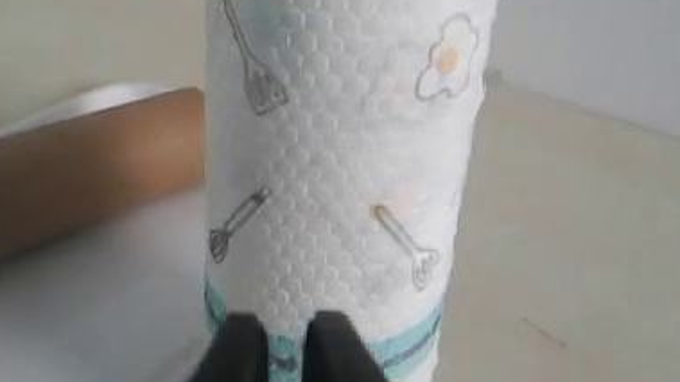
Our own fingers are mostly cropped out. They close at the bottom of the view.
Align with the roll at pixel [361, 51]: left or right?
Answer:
right
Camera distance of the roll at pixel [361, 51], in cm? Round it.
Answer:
22 cm
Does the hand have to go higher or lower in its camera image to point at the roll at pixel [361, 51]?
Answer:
up
